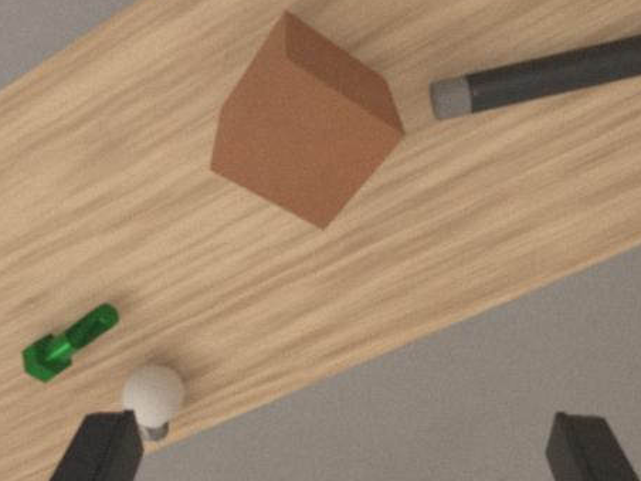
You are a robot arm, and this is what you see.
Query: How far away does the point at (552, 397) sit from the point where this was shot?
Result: It's roughly 34.3 centimeters from the lens.
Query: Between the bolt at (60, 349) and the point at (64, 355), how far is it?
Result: Around 0.4 centimeters.
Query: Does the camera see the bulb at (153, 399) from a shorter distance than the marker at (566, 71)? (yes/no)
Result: No.
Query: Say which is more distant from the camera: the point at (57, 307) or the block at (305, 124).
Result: The point at (57, 307) is more distant.
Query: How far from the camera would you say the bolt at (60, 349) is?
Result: Close to 27.3 centimeters.
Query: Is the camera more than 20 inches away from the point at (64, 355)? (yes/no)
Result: No.
